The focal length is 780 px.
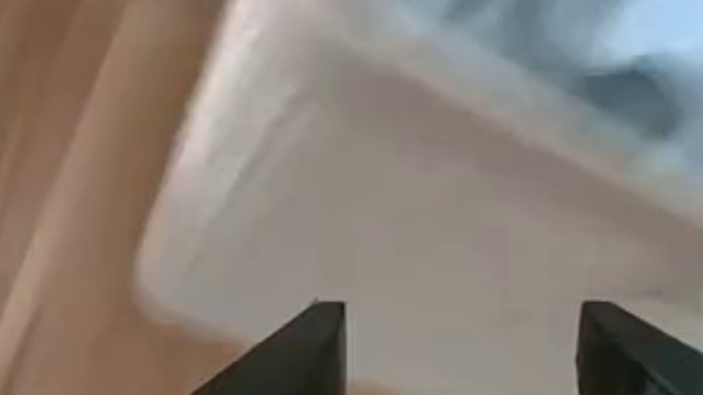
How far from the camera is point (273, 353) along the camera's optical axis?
86 millimetres

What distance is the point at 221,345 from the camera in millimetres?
308

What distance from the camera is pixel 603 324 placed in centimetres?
9.5

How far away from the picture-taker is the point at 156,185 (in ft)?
1.06

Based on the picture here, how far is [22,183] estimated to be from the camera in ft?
0.98

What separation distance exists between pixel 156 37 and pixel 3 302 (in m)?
0.13

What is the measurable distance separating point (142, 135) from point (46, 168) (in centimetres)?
4.1

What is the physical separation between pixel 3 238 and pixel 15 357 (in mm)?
44

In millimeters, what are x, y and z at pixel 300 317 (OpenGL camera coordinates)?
(-6, -15, -99)

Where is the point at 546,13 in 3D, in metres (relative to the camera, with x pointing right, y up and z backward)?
(0.074, 0.069, -0.289)

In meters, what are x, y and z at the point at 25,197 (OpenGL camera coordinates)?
(-0.122, 0.000, -0.299)

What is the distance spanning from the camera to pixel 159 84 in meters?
0.34

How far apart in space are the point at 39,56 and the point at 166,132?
58mm

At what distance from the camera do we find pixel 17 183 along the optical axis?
29.9cm

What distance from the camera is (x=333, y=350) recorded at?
0.298 ft

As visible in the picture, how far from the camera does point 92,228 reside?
305mm
